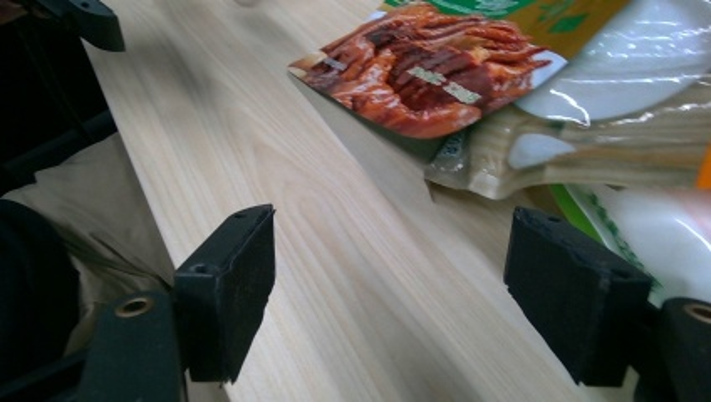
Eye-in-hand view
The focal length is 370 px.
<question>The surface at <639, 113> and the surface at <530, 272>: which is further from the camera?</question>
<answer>surface at <639, 113></answer>
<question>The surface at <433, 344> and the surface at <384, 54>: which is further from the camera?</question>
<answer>surface at <384, 54></answer>
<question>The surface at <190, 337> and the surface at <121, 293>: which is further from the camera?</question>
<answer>surface at <121, 293></answer>
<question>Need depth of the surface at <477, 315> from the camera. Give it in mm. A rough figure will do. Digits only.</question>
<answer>145</answer>
